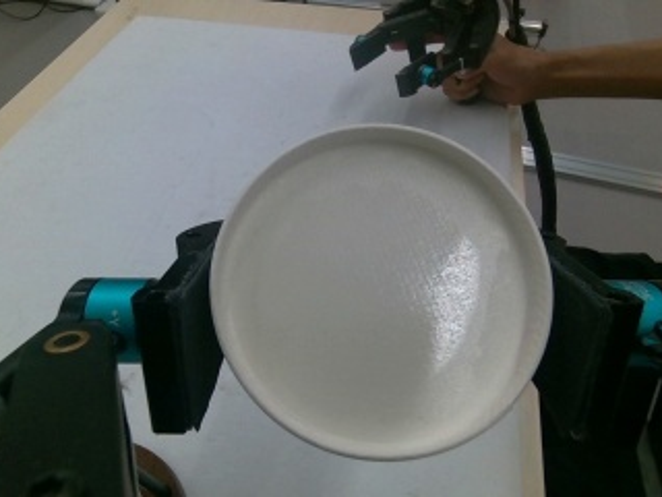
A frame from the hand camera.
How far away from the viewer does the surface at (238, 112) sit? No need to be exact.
0.48 meters.

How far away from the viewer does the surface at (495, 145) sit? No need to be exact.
0.45 meters.

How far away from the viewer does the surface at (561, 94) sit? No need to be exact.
0.46 meters.

